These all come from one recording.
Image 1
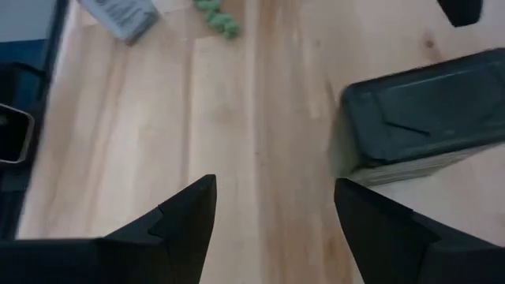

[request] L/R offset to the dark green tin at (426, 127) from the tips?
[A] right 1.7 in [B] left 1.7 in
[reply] A
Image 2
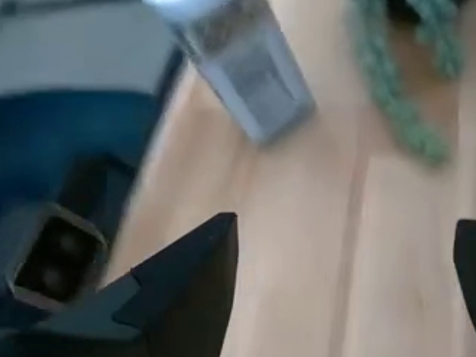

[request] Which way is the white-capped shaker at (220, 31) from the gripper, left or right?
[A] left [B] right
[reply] A
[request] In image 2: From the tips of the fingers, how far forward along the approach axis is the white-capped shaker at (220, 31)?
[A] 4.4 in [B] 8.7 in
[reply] A
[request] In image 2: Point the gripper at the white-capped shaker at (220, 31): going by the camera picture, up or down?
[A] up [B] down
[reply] A
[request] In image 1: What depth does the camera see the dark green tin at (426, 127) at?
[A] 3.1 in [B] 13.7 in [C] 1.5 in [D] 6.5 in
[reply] A
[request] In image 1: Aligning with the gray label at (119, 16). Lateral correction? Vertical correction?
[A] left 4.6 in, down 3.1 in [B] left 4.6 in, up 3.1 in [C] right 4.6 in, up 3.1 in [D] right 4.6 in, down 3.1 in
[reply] B
